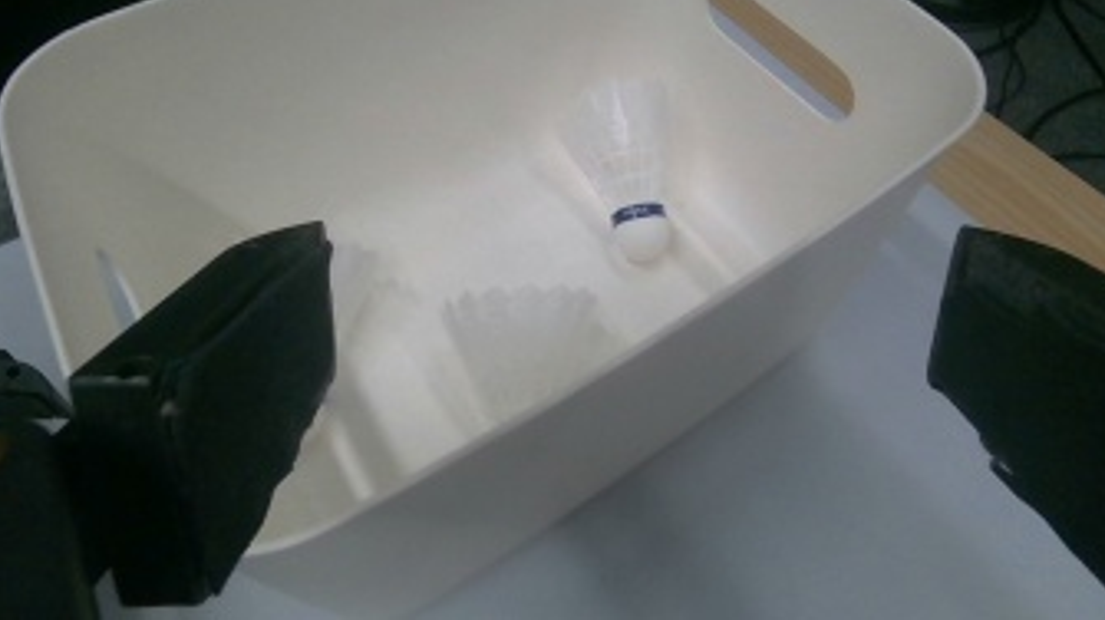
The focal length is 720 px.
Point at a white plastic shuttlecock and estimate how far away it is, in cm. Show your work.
Location: (615, 123)
Endpoints: (611, 80), (619, 245)
Apparent size = √((619 - 611)² + (245 - 80)²) = 165 px
Real size ≈ 7.7 cm
Distance = focal length · real size / apparent size = 720 · 7.7 / 165 = 33.6 cm
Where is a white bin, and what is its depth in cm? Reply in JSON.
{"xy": [341, 87], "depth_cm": 29.1}
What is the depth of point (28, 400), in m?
0.180
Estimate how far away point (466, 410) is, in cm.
30.0
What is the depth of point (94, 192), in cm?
23.0
